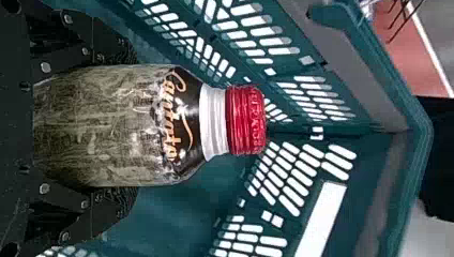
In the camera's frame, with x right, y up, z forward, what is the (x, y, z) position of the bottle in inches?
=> (-2.0, -0.2, 4.6)
